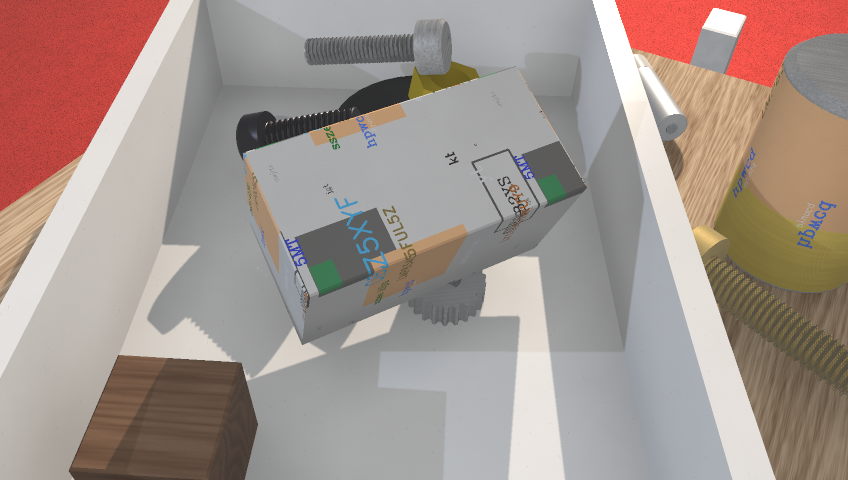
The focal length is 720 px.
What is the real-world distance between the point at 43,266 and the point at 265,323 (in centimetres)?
10.4

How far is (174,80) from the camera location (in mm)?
392

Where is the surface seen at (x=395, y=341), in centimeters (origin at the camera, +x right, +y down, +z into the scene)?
(-1.3, 4.8, 34.1)

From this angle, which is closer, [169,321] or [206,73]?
[169,321]

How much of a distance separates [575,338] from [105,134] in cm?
23.7

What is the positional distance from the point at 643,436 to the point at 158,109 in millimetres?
281

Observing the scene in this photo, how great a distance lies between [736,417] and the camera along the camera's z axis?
23.4 cm

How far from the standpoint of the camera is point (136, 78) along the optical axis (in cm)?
36.2

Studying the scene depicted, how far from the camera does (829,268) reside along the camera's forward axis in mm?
354

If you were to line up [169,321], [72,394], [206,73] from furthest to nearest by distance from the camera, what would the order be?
[206,73], [169,321], [72,394]

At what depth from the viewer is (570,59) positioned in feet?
1.529

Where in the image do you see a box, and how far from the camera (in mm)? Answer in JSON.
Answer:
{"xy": [406, 199], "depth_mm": 283}

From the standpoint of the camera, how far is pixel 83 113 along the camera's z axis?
6.117 feet

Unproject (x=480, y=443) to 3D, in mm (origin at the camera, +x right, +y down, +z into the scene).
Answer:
(24, 86, 305)

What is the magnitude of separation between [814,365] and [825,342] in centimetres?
1.1

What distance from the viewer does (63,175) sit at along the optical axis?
42.2cm

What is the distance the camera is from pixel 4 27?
2.152 m

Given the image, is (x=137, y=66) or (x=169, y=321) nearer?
(x=169, y=321)
